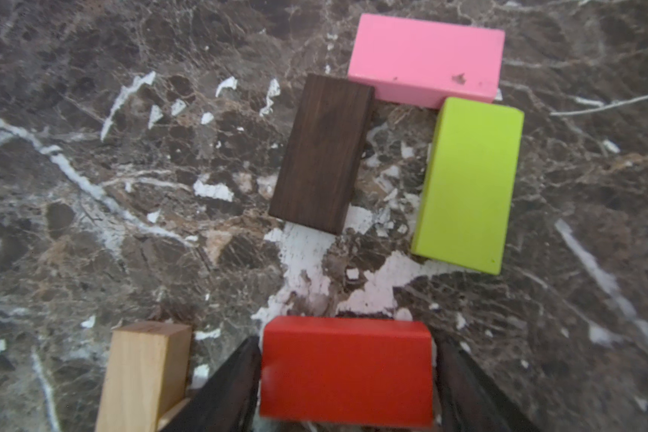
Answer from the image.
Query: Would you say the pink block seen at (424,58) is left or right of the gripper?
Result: Right.
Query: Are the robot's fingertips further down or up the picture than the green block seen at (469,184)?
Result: Down.
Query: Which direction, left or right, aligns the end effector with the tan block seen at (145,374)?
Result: Left.
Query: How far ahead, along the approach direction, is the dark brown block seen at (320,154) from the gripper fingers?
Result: 3.7 cm.
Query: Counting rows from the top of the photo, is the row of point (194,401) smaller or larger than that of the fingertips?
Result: Larger.
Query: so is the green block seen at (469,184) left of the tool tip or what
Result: No.
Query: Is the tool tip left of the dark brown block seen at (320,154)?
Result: No.
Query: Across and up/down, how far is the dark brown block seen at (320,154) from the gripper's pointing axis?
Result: Left 1.1 cm; up 6.0 cm.
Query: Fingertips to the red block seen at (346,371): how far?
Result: 0.8 cm.
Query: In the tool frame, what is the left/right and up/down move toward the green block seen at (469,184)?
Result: Right 4.5 cm; up 5.2 cm.
